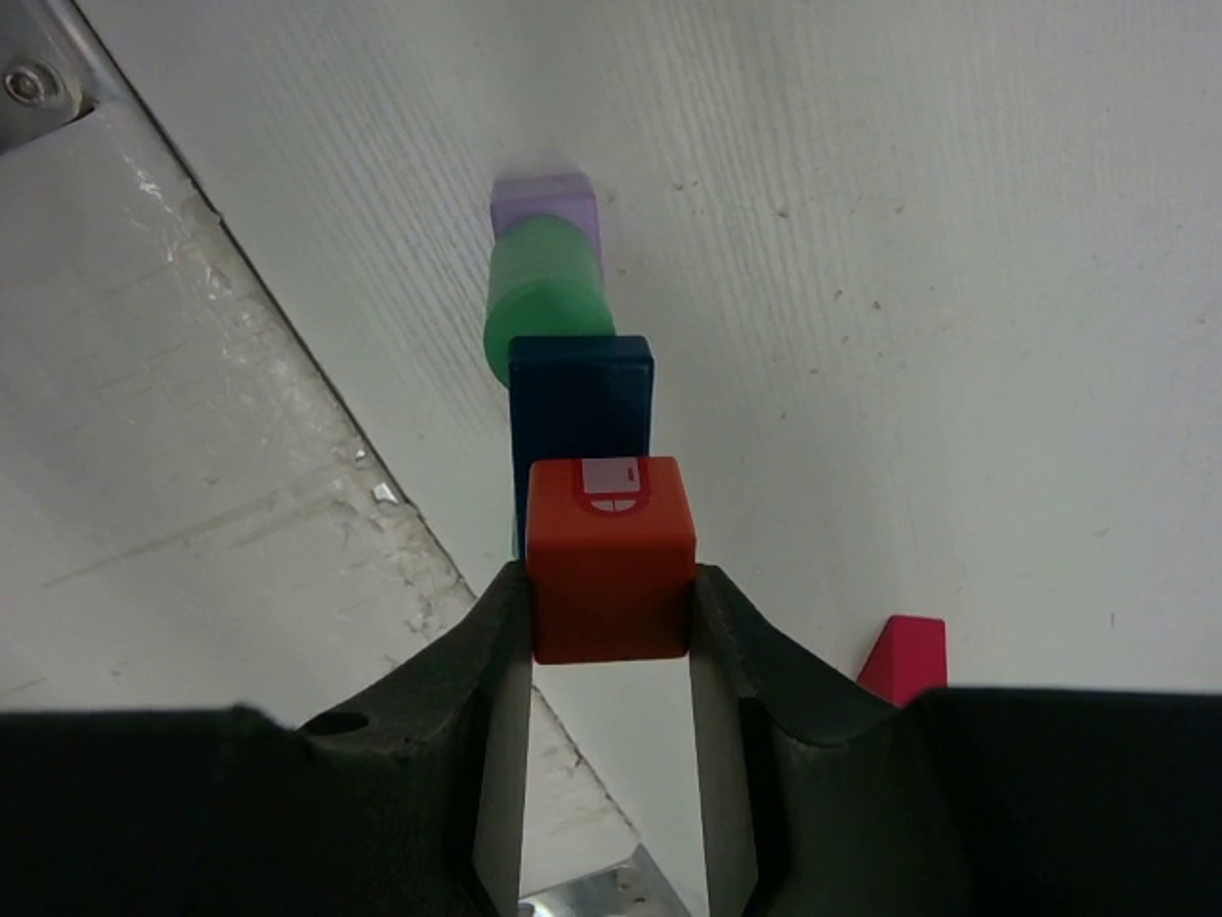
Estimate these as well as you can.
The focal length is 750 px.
**Question:** If detections are sorted by top-left-origin y in descending order, which comes first, the red wood block seen at column 608, row 520 or the pale purple block seen at column 554, row 195?
**Answer:** the red wood block

**Question:** If the items were numbered upward starting from the bottom of the picture, which of the pale purple block seen at column 554, row 195 or the blue block seen at column 579, row 390 gets the smaller number?
**Answer:** the blue block

